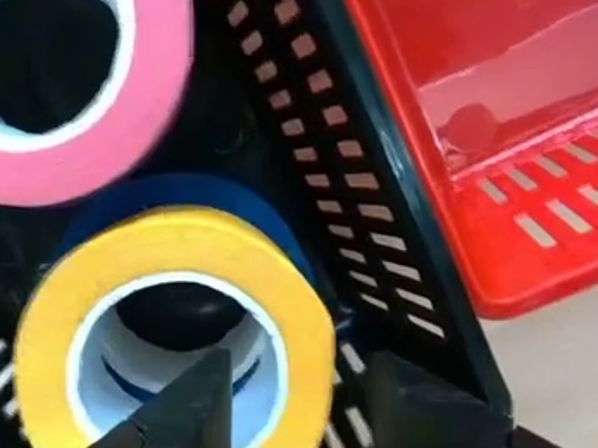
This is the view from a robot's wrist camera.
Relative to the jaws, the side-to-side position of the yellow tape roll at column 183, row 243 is 2 cm to the left.
